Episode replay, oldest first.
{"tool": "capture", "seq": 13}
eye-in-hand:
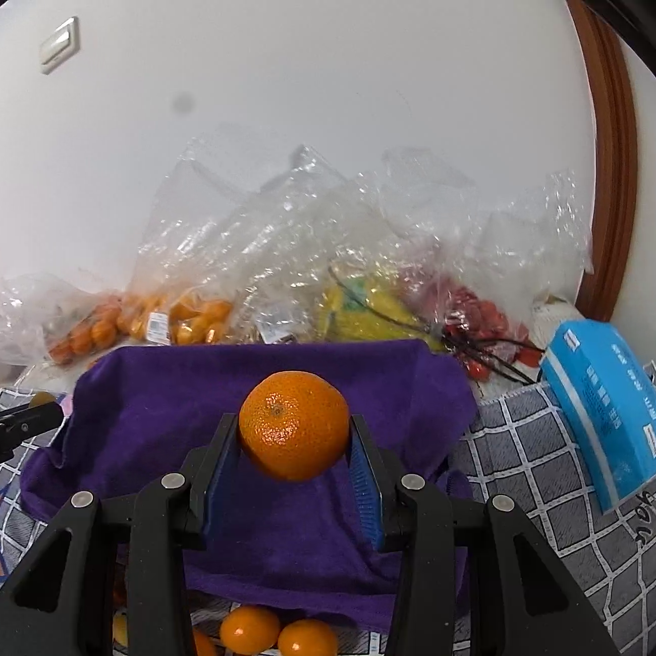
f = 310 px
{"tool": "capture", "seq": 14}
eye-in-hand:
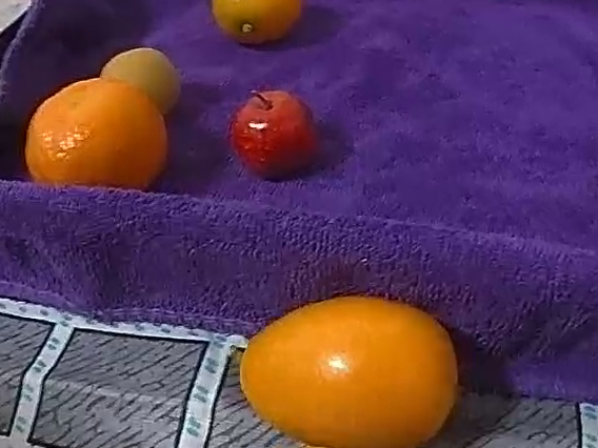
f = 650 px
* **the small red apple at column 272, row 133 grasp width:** 23 mm.
